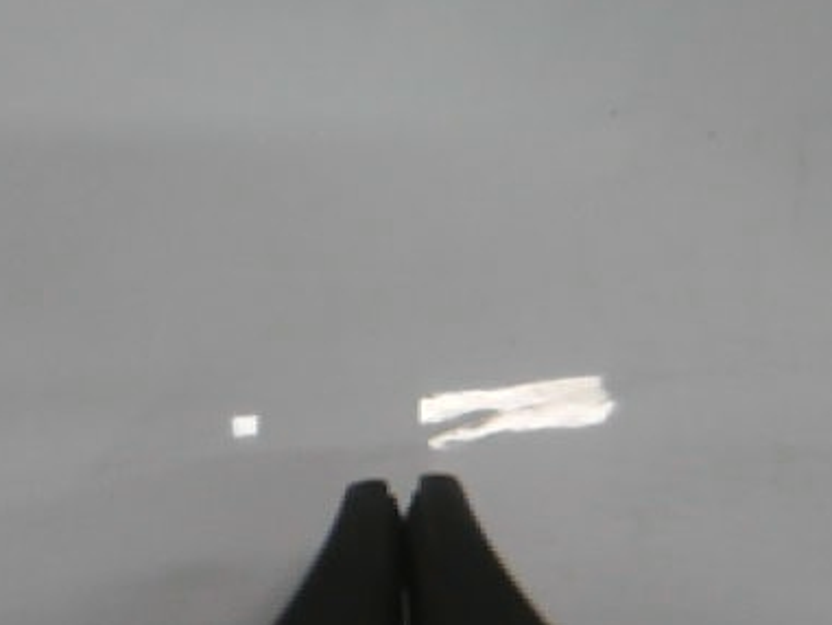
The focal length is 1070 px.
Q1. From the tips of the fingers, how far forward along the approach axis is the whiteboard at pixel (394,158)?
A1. 1.9 inches.

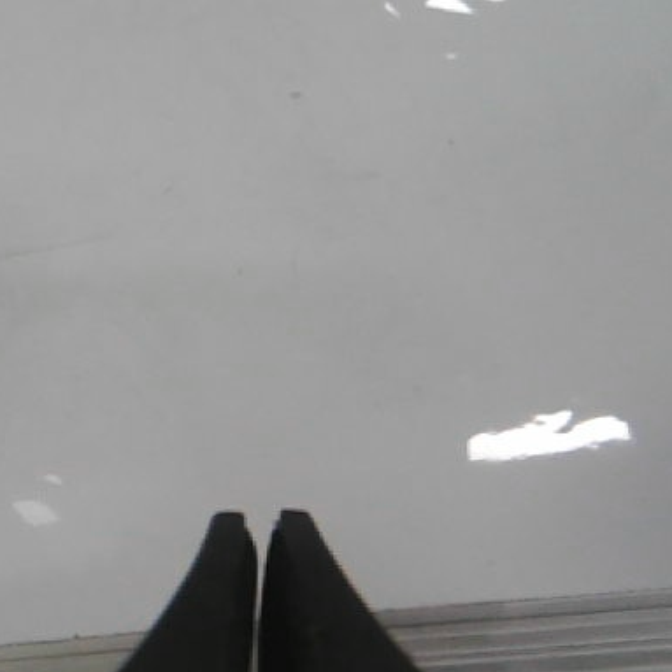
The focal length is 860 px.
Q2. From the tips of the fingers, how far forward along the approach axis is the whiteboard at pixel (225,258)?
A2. 2.5 inches.

